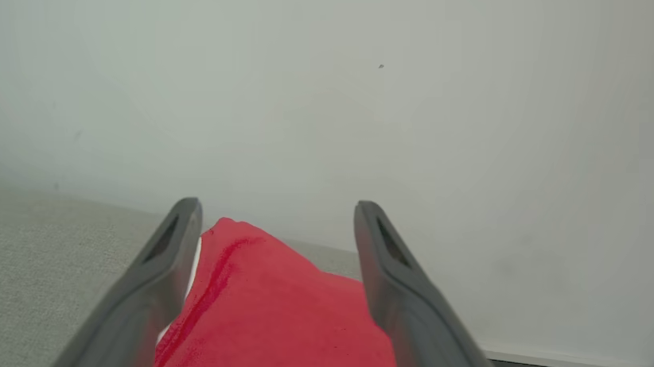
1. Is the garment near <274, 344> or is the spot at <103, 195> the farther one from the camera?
The spot at <103, 195>.
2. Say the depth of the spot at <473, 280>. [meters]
0.753 m.
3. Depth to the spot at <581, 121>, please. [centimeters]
61.8 cm.
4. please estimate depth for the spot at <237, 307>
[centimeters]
25.4 cm.
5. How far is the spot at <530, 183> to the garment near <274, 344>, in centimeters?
55.8 cm.
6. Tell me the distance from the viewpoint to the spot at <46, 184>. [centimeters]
53.7 cm.
